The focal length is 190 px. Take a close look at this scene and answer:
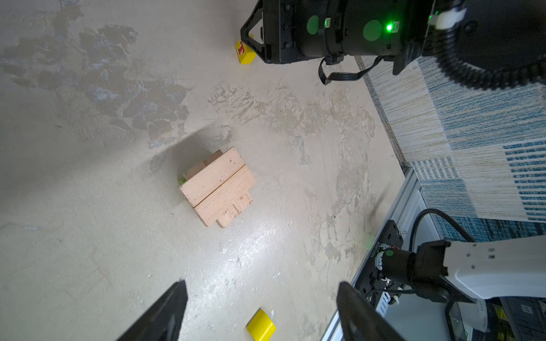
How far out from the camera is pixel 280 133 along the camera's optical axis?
34.1 centimetres

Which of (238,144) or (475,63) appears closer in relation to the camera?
(475,63)

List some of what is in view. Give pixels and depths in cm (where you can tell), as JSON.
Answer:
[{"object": "yellow block", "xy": [245, 53]}, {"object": "tower", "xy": [218, 185], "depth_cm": 21.1}]

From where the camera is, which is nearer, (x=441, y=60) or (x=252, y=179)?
(x=441, y=60)

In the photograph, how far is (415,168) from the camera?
0.59m

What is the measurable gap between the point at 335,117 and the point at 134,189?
393 mm

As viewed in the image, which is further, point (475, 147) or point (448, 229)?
point (448, 229)

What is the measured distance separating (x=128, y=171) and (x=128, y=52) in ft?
0.45

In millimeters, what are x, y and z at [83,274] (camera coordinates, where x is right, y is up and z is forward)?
(-177, -103, 189)

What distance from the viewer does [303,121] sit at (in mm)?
374

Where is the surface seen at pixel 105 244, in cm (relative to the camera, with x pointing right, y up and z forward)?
(-16.4, -7.9, 20.1)

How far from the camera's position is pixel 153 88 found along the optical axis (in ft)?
0.80

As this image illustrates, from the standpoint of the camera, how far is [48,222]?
18.2 cm

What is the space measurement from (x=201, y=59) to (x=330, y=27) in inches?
7.31

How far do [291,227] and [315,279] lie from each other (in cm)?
10.2

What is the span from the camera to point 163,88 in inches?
9.85

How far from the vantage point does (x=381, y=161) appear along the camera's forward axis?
503 millimetres

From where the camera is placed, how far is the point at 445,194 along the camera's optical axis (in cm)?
56.6
